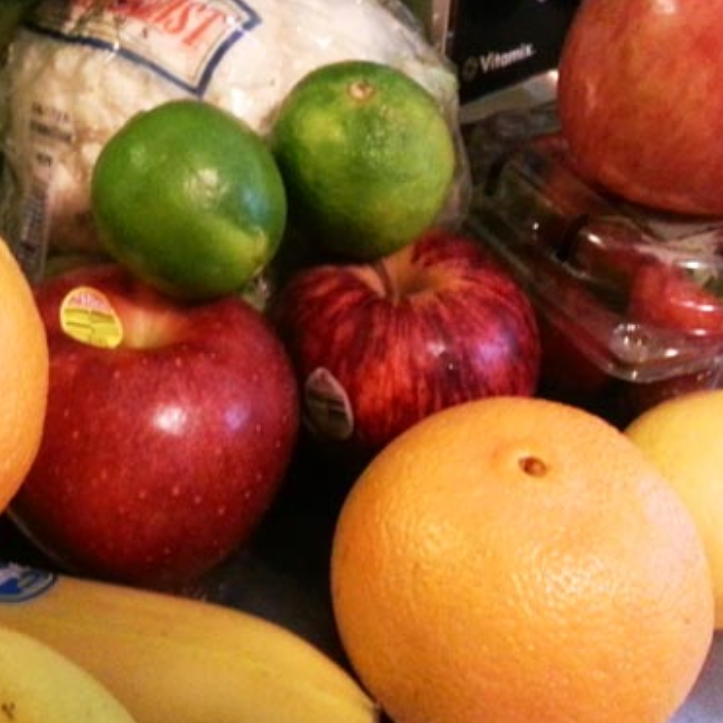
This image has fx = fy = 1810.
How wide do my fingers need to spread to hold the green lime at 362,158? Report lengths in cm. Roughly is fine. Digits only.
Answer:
5
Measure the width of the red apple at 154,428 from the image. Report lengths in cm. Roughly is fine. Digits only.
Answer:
8
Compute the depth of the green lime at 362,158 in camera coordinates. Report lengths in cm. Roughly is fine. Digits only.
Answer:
53
